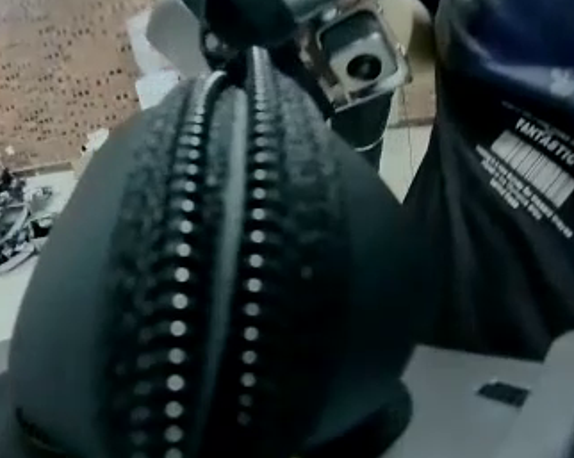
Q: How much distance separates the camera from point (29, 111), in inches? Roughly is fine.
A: About 66 inches.
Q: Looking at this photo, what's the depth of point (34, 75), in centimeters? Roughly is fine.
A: Point (34, 75) sits about 149 centimeters away.
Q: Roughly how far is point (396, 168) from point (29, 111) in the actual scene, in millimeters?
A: 3546 millimeters
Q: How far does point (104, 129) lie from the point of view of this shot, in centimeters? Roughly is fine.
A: 210 centimeters or so.
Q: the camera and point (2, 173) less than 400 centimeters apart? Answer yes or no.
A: Yes
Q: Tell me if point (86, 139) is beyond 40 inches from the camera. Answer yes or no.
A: Yes
